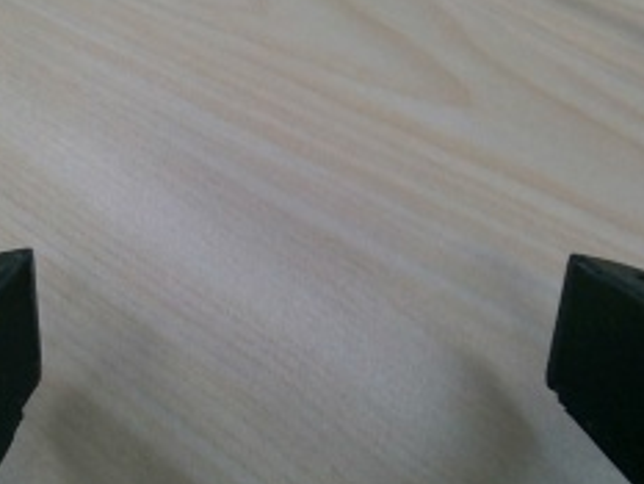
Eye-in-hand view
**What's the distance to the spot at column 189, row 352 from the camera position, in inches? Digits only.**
4.2

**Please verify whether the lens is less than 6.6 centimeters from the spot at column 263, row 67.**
No.

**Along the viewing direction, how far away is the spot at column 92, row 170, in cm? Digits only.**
12.2

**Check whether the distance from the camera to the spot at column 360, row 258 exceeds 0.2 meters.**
No.

